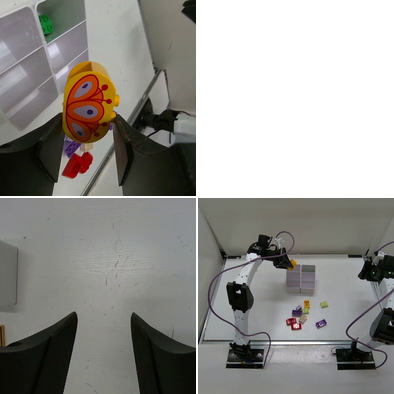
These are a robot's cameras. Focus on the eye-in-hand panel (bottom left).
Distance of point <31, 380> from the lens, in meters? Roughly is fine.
Approximately 0.07 meters
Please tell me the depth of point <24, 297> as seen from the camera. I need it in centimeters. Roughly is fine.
Approximately 40 centimeters
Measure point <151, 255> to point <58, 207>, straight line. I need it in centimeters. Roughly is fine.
Approximately 24 centimeters
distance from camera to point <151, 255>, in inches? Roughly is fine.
Approximately 12 inches
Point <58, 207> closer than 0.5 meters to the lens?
Yep
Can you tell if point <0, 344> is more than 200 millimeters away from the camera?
Yep
